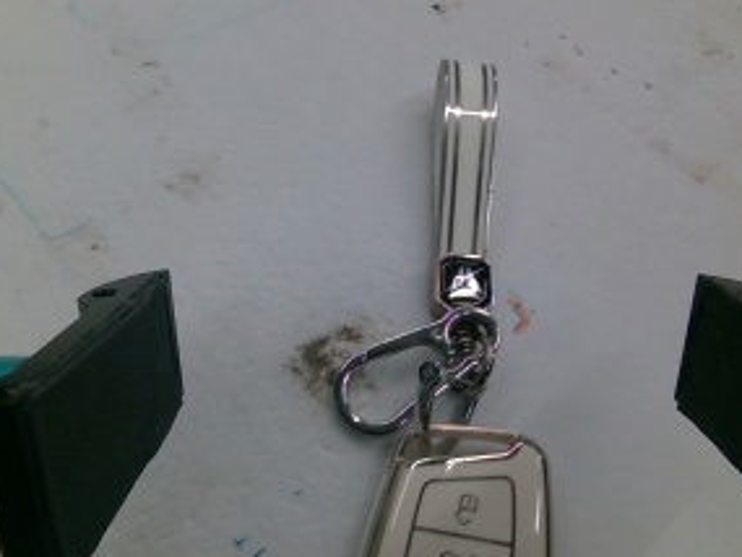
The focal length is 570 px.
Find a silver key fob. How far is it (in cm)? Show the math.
Pixel: (459, 527)
Endpoints: (378, 502), (548, 502)
Size in the image = 548 - 378 = 170 px
True size ≈ 4.1 cm
Distance from the camera = focal length × true size / size in the image = 570 × 4.1 / 170 = 13.7 cm
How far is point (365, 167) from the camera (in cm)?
18.7
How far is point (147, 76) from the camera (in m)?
0.199
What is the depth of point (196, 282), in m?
0.162
